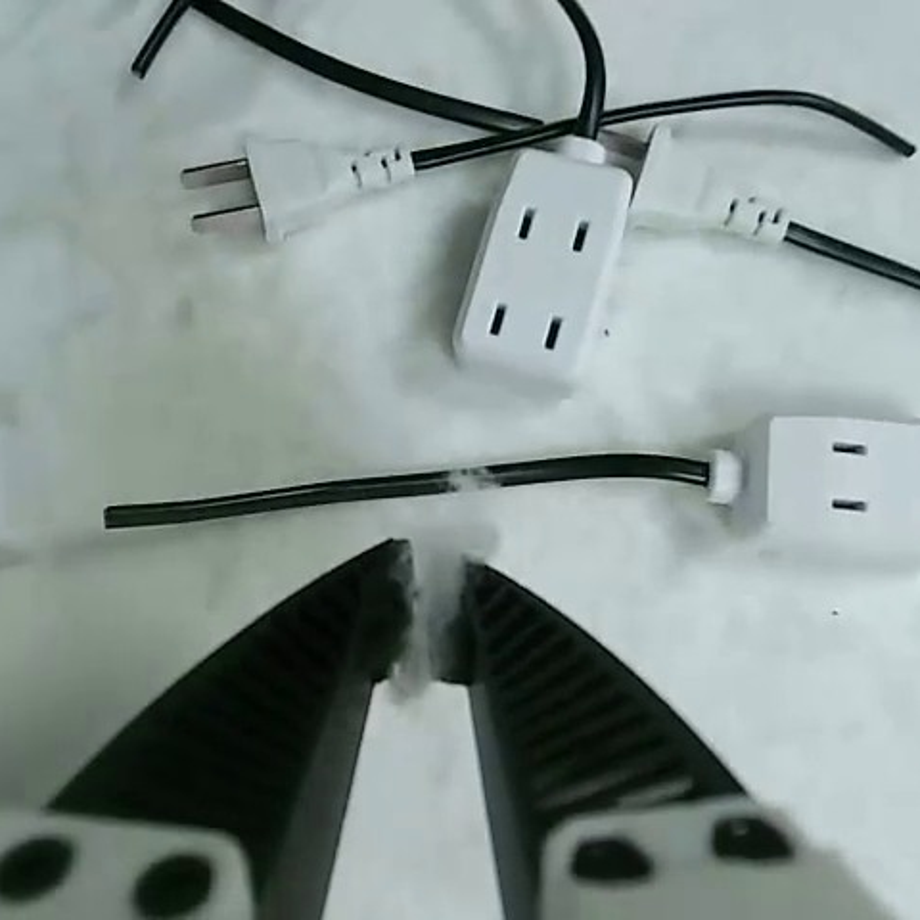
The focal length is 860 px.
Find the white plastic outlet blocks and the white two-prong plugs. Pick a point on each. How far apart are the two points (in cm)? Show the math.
White plastic outlet blocks: at (541, 265), depth: about 18.2 cm
White two-prong plugs: at (292, 186), depth: about 20.0 cm
Gap across the image: about 6.0 cm
Depth gap = 20.0 - 18.2 = 1.8 cm
Total distance = sqrt(gap across the image^2 + depth gap^2) = sqrt(6.0^2 + 1.8^2) = 6.3 cm
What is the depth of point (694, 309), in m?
0.206
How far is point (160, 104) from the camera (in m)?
0.212
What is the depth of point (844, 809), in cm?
18.2
